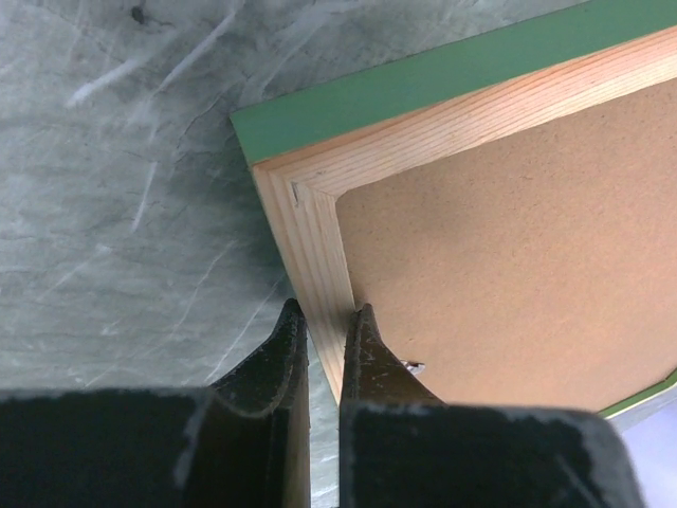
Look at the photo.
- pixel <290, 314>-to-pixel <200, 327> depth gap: 2.5 cm
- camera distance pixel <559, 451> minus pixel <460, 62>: -6.8 cm
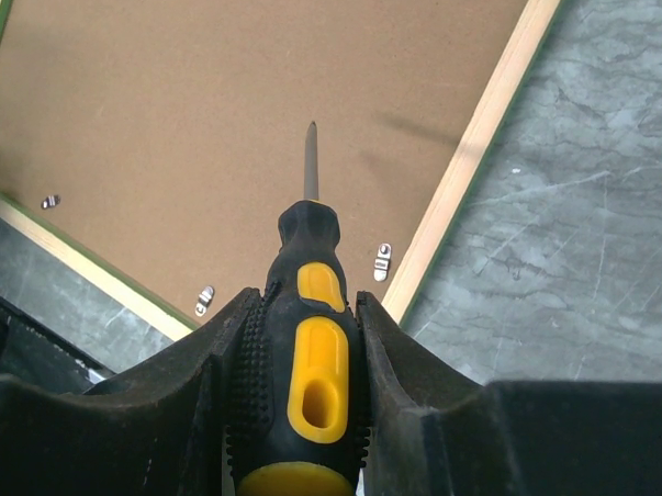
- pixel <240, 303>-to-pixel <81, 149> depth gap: 25.3 cm
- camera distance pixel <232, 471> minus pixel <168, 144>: -25.3 cm
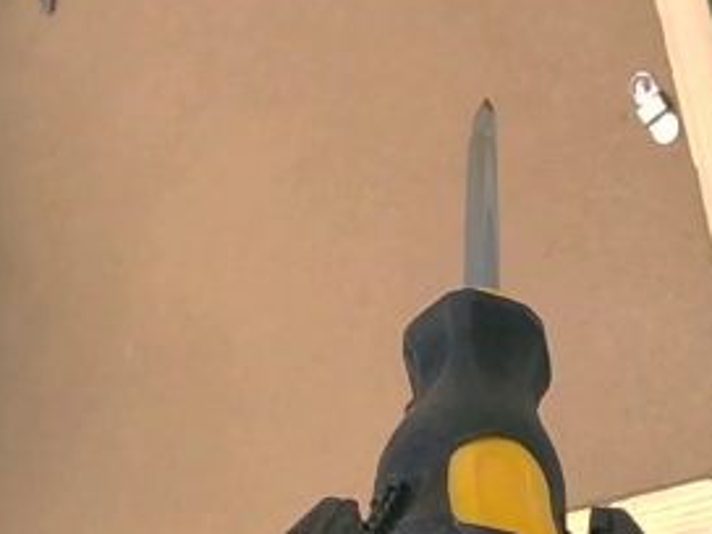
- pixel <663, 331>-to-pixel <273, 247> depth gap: 11.8 cm
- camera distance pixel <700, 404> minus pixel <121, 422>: -18.9 cm
